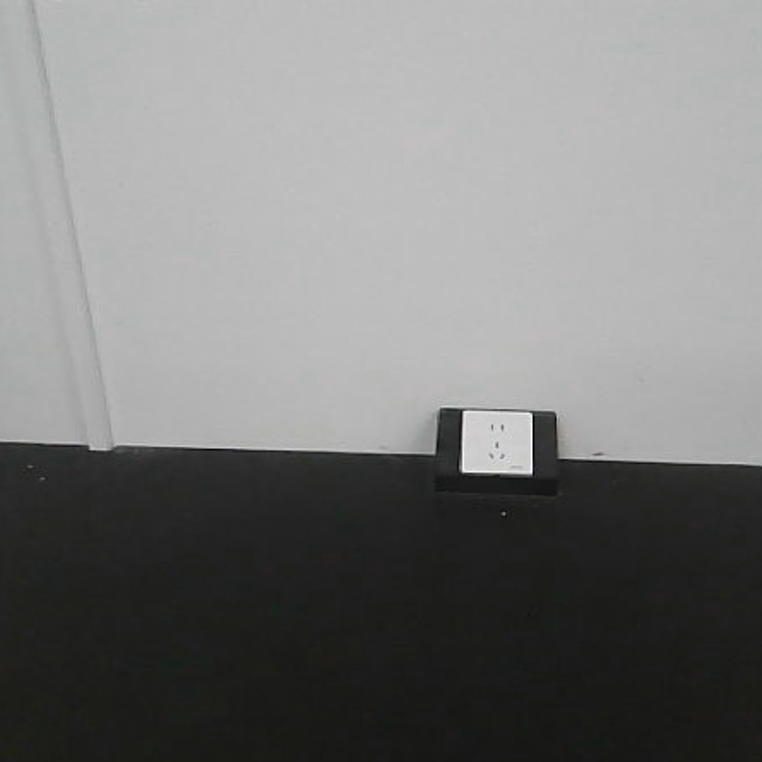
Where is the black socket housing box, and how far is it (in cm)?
(480, 452), 99.8 cm
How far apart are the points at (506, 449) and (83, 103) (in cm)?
61.2
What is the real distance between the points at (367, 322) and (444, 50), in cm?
31.5
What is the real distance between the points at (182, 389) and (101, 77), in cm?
36.8
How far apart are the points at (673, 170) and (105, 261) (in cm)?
66.7
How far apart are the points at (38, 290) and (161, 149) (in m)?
0.24
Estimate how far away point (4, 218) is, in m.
0.98
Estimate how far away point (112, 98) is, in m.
0.93
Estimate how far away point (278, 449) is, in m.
1.08
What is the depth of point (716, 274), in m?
0.97
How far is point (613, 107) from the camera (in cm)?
89.9
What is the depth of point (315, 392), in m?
1.05
